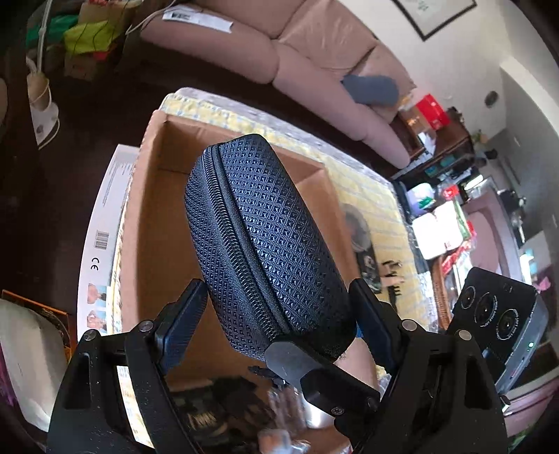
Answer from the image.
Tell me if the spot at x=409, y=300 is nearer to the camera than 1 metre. yes
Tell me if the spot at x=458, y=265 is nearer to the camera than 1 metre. yes
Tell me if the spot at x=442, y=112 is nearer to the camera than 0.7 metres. no
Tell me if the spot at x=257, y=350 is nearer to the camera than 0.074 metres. no
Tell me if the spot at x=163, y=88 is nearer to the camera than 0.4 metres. no
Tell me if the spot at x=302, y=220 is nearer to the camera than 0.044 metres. no
